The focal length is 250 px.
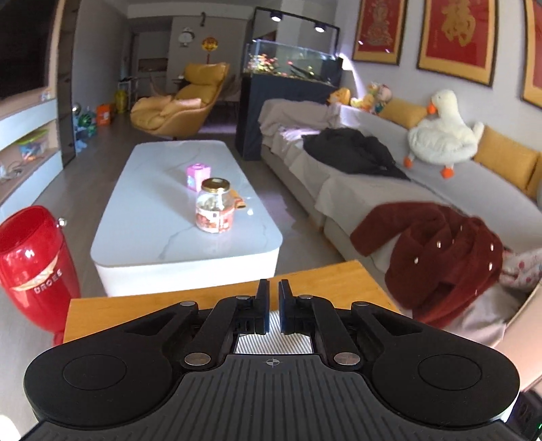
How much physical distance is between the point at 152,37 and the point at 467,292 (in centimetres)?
683.3

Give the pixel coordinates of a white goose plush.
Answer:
[440,136]

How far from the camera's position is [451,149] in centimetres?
114.2

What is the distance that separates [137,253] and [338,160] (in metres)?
1.154

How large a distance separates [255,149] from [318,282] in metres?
2.165

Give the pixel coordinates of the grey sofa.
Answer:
(457,190)

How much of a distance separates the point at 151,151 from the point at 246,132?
122.2 centimetres

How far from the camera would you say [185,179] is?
1.056 metres

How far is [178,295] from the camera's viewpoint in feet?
1.329

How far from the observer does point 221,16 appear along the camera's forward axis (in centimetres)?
400.8

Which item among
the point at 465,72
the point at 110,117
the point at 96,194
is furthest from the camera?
the point at 110,117

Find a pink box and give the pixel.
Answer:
(198,175)

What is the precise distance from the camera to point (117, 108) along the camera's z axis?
4240 mm

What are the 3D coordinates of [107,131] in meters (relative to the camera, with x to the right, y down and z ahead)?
(-2.588, -1.456, 3.184)

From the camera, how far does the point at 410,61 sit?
150.5cm

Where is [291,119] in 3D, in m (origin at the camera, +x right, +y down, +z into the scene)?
(0.174, -0.937, 2.158)

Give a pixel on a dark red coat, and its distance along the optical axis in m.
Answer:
(440,258), 0.671 m

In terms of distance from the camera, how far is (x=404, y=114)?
1.550m

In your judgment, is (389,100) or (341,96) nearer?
(389,100)

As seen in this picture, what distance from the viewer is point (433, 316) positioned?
23.65 inches

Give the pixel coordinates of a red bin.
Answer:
(34,265)

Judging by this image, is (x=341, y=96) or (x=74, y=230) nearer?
(x=74, y=230)

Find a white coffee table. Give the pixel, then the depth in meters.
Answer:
(152, 204), 0.858 meters
